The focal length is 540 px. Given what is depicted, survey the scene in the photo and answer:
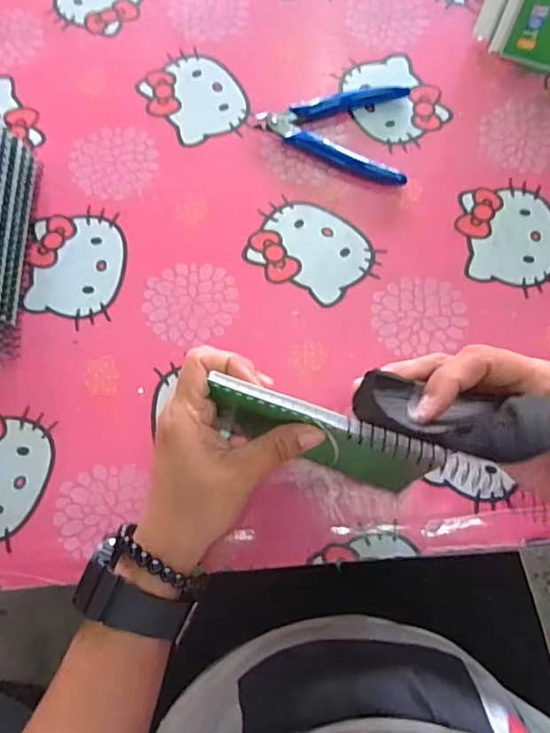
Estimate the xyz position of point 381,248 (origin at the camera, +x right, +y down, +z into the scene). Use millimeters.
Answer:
(78, -87, 396)

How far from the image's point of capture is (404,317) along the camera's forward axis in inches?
15.09

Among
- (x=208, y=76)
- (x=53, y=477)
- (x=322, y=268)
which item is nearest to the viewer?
(x=53, y=477)

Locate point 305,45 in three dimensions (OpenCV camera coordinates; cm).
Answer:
(2.5, -26.3, 44.1)

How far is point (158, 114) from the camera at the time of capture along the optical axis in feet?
1.387

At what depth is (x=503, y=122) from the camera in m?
0.423

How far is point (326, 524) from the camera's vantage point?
0.346 m

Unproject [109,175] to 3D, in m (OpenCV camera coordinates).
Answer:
(-0.126, -0.145, 0.409)

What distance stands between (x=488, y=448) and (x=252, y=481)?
141 millimetres

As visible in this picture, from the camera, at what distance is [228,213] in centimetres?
40.1

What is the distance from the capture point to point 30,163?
1.285 feet

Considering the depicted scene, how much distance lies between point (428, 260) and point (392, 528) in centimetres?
19.1

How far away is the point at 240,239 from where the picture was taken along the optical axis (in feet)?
1.296

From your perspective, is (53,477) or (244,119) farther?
(244,119)

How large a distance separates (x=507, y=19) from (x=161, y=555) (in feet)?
1.530

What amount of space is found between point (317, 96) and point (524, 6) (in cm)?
17.0

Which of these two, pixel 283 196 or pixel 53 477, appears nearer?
pixel 53 477

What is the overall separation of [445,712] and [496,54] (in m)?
0.485

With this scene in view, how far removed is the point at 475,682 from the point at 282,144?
1.335 ft

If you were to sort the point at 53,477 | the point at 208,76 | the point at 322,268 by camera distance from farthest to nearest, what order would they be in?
the point at 208,76 → the point at 322,268 → the point at 53,477

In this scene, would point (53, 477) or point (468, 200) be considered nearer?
point (53, 477)

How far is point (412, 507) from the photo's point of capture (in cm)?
35.1

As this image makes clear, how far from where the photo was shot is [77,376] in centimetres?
36.8
